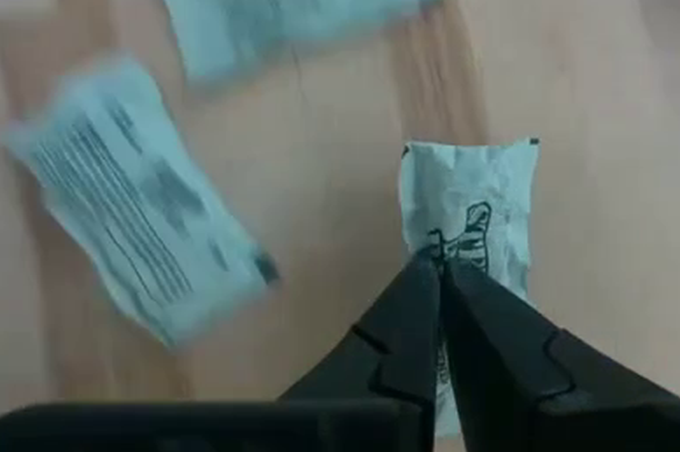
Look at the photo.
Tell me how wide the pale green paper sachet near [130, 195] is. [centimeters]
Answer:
2.7 cm.
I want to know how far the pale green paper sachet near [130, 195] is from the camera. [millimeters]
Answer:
115 mm.
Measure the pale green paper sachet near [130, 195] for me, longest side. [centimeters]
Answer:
5.8 cm.
